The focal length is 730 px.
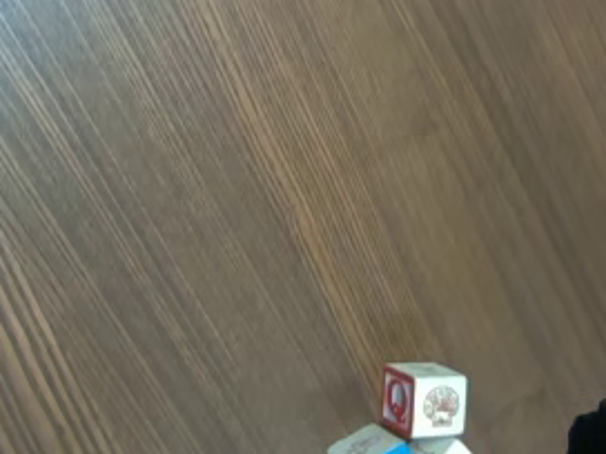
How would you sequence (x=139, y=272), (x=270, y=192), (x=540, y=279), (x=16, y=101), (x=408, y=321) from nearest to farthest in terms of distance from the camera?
1. (x=16, y=101)
2. (x=139, y=272)
3. (x=270, y=192)
4. (x=408, y=321)
5. (x=540, y=279)

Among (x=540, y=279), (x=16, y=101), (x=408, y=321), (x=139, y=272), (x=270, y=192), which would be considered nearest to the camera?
(x=16, y=101)

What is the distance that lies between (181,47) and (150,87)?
25 millimetres

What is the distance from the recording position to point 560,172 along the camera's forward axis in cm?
43.3

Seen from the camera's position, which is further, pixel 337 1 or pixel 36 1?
pixel 337 1

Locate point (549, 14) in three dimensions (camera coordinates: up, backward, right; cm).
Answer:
(12.4, -42.4, 14.2)

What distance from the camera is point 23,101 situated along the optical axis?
0.994ft

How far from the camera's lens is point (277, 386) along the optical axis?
0.361m

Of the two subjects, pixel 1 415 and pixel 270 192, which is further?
pixel 270 192

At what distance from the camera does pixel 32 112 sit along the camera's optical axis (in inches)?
12.00

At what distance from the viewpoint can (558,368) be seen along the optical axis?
438mm

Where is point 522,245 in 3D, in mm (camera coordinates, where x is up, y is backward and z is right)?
(-10, -423, 123)

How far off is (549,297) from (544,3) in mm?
170

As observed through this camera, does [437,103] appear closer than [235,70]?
No

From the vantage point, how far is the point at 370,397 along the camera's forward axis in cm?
38.5

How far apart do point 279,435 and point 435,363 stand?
0.312 ft

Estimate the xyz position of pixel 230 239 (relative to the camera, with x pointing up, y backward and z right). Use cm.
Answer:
(-0.6, -34.7, -3.5)

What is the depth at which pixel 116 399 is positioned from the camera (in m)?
0.328

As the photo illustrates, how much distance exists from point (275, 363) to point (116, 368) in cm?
7.8

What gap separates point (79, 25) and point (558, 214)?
0.288 m

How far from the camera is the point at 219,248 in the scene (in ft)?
1.131

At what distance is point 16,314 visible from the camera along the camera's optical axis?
0.307 meters

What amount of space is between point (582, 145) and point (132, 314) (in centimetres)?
28.0
